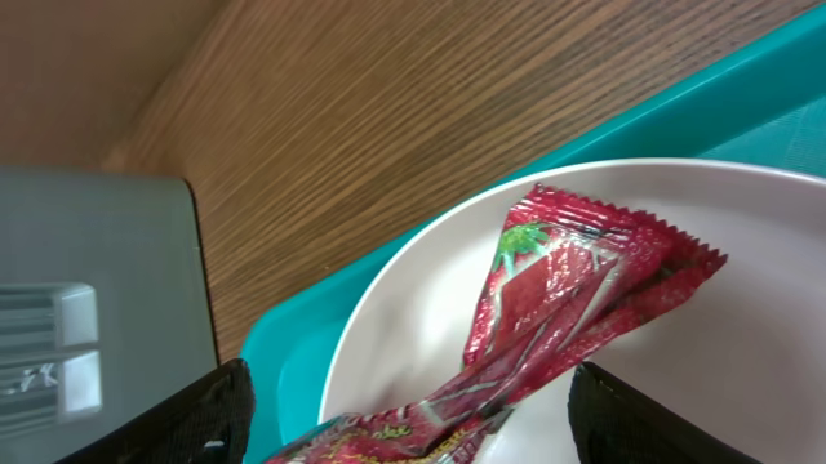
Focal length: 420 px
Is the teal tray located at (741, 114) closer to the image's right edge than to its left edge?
Yes

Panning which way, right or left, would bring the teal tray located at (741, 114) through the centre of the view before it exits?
Right

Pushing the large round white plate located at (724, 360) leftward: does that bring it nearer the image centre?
Yes

